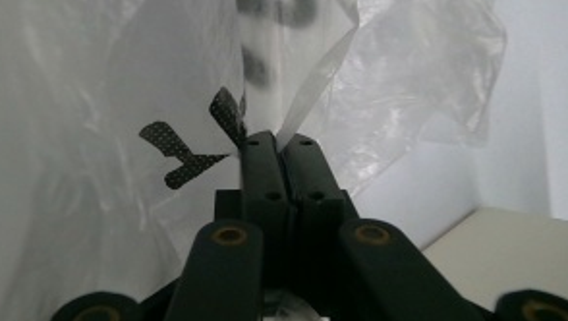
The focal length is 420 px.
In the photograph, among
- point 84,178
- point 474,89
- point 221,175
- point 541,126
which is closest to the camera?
point 84,178

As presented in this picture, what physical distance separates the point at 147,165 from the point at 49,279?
38mm

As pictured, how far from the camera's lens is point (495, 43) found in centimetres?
19.5

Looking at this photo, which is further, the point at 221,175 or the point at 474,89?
the point at 474,89

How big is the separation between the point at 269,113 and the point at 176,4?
0.037 m

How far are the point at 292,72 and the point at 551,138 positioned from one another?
0.194 m

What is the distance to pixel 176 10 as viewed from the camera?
89 millimetres

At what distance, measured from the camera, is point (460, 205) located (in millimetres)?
205

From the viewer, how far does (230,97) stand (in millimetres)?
102

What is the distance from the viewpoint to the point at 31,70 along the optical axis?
9.1cm

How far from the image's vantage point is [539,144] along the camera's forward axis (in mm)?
239

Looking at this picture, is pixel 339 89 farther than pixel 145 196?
Yes

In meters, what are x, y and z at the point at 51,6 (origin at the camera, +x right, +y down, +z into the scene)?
(-0.054, -0.036, 0.091)

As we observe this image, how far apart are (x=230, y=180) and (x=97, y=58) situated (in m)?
0.045

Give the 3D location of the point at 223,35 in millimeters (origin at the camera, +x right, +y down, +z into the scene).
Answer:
(-14, -30, 97)

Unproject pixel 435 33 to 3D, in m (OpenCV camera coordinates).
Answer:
(0.059, -0.050, 0.170)

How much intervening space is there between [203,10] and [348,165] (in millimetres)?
79

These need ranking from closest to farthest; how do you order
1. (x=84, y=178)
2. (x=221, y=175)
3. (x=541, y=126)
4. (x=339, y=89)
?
1. (x=84, y=178)
2. (x=221, y=175)
3. (x=339, y=89)
4. (x=541, y=126)

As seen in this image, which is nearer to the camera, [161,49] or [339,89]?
[161,49]

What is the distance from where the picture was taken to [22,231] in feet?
0.318

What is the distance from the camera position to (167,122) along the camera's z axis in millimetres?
92

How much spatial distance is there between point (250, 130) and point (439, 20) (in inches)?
4.09

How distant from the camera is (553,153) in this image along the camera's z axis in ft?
0.819
